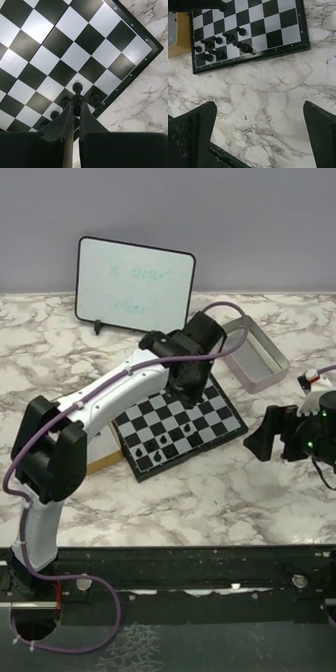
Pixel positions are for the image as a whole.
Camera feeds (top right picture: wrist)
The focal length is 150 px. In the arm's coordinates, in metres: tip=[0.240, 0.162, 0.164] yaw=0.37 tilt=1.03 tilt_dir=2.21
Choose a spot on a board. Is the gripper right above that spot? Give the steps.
Board: pixel (274, 38)
Where the gripper would land: (294, 102)
Offset right in the image ~ -0.030 m
Offset up in the image ~ 0.120 m
Image right, in the arm's axes = (cos(yaw), sin(yaw)) = (cos(0.37), sin(0.37)) = (0.932, 0.362)
Image up, in the arm's axes = (-sin(yaw), cos(yaw)) = (-0.362, 0.932)
Move = offset right * image right + offset up * image up = -0.030 * (0.932, 0.362) + 0.120 * (-0.362, 0.932) = (-0.071, 0.101) m
New position = tip + move = (0.240, 0.162) + (-0.071, 0.101) = (0.169, 0.263) m
Length of the move = sqrt((-0.071)**2 + 0.101**2) = 0.123 m
Lined up (within 0.02 m)? 0.123 >= 0.02, so no
